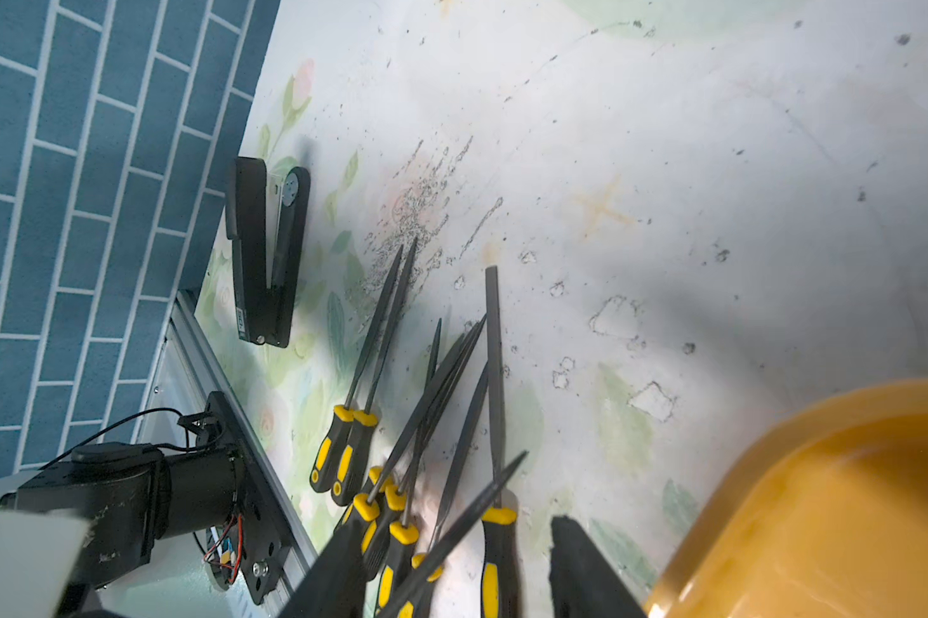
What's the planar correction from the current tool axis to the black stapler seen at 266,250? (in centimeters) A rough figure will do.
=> left by 16 centimeters, then down by 4 centimeters
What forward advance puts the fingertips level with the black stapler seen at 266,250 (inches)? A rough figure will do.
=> around 11 inches
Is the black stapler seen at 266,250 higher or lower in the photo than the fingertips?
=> higher
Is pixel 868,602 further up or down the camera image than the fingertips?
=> down
